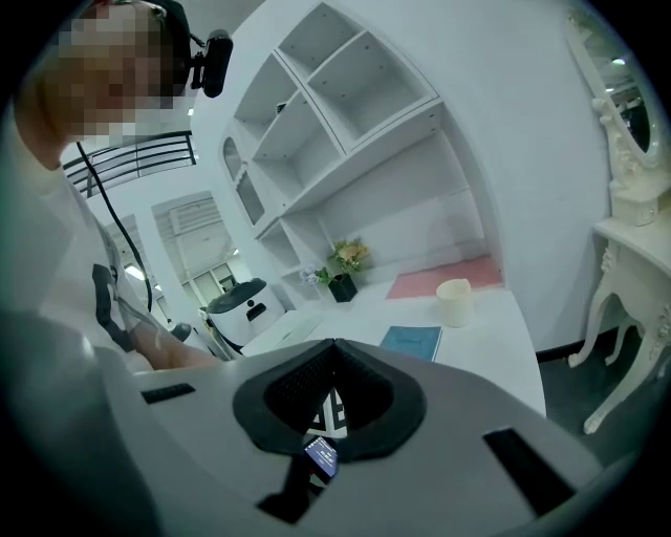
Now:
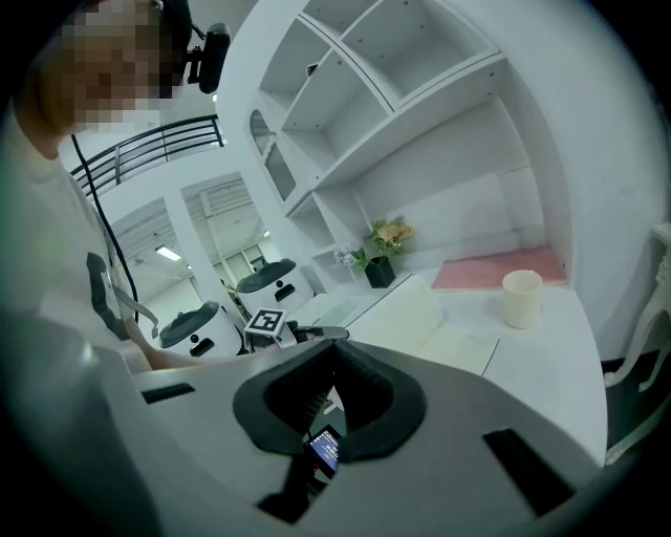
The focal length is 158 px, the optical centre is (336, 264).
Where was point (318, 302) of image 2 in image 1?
[288, 318]
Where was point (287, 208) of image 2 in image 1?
[257, 231]
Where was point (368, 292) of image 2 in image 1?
[333, 306]
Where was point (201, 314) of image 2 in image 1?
[175, 335]
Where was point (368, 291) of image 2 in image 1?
[333, 305]
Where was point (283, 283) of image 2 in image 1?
[254, 303]
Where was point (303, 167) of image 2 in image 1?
[271, 195]
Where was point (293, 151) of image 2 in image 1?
[262, 180]
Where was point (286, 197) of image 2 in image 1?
[256, 222]
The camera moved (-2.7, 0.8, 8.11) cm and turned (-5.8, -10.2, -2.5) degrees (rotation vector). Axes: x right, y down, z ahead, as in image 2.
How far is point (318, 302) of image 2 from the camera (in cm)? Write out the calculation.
In image 1: (288, 318)
Lens distortion: small
With the camera's turn undone = (288, 318) rotated by (5.8, 10.2, 2.5) degrees = (317, 298)
Shift in y = 298 - 302 = -4 px, too small to triangulate
Depth by eye ≈ 70.4 cm
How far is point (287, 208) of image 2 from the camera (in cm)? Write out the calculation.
In image 1: (257, 231)
Lens distortion: small
With the camera's turn undone = (257, 231) rotated by (5.8, 10.2, 2.5) degrees = (290, 214)
Shift in y = 214 - 208 = 6 px, too small to triangulate
Depth by eye ≈ 75.7 cm
